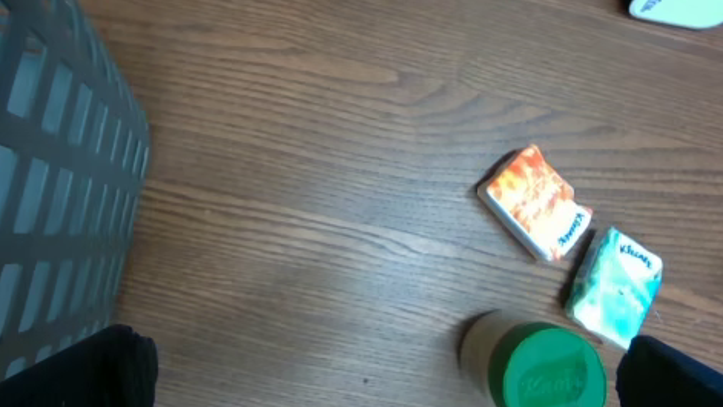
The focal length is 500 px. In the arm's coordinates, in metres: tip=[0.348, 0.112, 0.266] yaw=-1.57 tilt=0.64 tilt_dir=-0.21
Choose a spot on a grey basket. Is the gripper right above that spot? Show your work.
Grey basket: at (19, 149)
Going straight down, the gripper lands at: (323, 286)
Error right in the picture: about -0.105 m
Error up in the picture: about 0.052 m
Picture right, in the arm's axes = (cos(yaw), sin(yaw)) = (cos(-1.57), sin(-1.57)) = (0.001, -1.000)
Picture up, in the arm's axes = (-sin(yaw), cos(yaw)) = (1.000, 0.001)
Move = error right * picture right + error up * picture up = -0.105 * (0.001, -1.000) + 0.052 * (1.000, 0.001) = (0.052, 0.105) m
New position = tip + move = (0.348, 0.112) + (0.052, 0.105) = (0.400, 0.217) m
Length of the move = sqrt(0.052^2 + 0.105^2) = 0.117 m
Lined up (within 0.02 m)? 0.117 >= 0.02, so no
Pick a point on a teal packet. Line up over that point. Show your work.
Teal packet: at (619, 275)
Going straight down, the gripper lands at: (323, 286)
Error right in the picture: about 0.215 m
Error up in the picture: about 0.009 m
Picture right, in the arm's axes = (cos(yaw), sin(yaw)) = (cos(-1.57), sin(-1.57)) = (0.001, -1.000)
Picture up, in the arm's axes = (-sin(yaw), cos(yaw)) = (1.000, 0.001)
Move = error right * picture right + error up * picture up = 0.215 * (0.001, -1.000) + 0.009 * (1.000, 0.001) = (0.009, -0.215) m
New position = tip + move = (0.348, 0.112) + (0.009, -0.215) = (0.357, -0.103) m
Length of the move = sqrt(0.009^2 + (-0.215)^2) = 0.215 m
Lined up before moving (within 0.02 m)? 0.215 >= 0.02, so no
